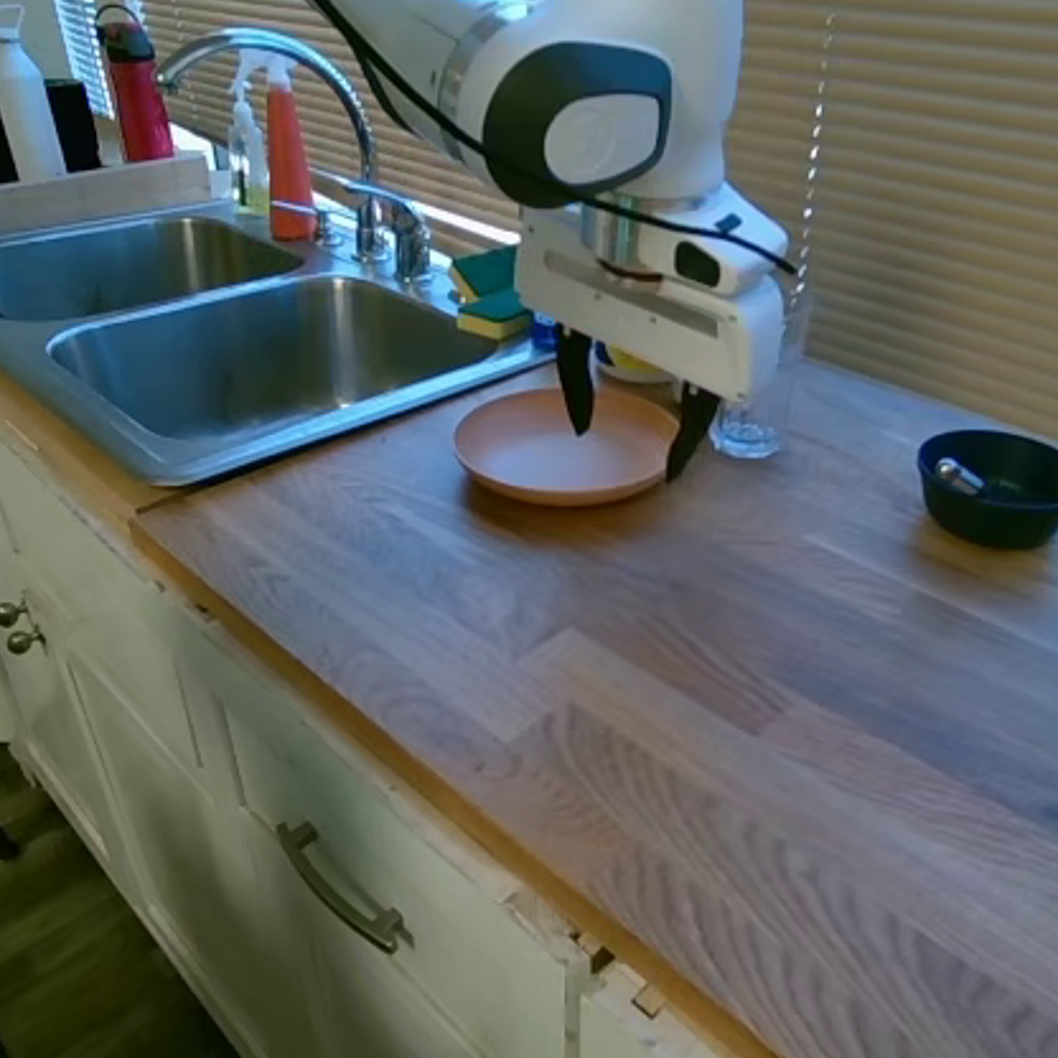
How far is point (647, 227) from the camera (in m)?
0.59
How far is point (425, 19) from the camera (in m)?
0.55
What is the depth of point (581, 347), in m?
0.72
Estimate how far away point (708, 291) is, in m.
0.61
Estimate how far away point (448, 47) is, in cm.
52.6
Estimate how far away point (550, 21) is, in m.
0.50
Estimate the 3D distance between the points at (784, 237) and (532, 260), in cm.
18.0
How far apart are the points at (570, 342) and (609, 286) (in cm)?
6.8
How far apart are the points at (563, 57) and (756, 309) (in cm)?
18.9
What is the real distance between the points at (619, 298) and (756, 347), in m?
0.11
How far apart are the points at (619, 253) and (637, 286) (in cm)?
4.4
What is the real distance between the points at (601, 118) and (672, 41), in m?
0.06
